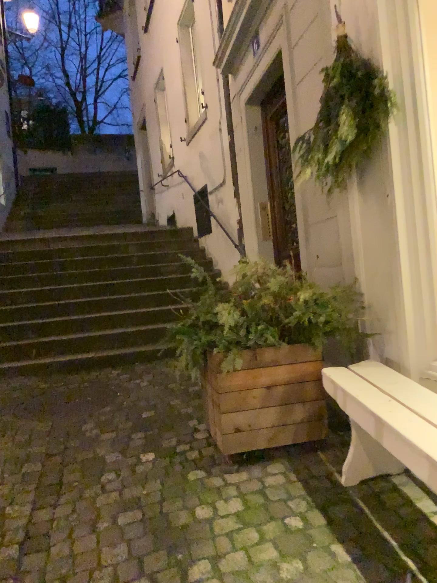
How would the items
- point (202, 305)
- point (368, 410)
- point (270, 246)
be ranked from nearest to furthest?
point (368, 410) < point (202, 305) < point (270, 246)

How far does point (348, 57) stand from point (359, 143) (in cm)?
40

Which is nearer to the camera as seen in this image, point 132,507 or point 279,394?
point 132,507

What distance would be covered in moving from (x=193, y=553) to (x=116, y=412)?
5.37 ft

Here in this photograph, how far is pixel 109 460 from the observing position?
2557 millimetres

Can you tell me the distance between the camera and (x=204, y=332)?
2.43 meters

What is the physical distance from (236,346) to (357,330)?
2.05 feet

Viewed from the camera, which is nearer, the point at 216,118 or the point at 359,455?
the point at 359,455

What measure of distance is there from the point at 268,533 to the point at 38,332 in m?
3.80

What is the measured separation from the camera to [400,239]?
2027 millimetres

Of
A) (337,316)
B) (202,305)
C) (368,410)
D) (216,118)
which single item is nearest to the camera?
(368,410)

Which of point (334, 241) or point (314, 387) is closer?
point (314, 387)

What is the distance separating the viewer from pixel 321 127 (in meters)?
2.10

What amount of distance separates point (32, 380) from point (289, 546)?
119 inches

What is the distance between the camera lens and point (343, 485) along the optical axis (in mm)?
2051

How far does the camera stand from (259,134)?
4137mm

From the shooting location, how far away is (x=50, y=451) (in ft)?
9.00

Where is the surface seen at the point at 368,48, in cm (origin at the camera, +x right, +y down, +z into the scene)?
(64, -101, 206)

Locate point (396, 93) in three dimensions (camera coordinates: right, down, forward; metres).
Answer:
(0.73, -0.79, 1.99)

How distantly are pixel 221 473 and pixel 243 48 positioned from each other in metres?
3.17

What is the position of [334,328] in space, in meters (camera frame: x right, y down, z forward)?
(0.55, 0.20, 2.27)

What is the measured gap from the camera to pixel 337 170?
2174 mm

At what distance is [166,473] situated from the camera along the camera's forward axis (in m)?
2.33
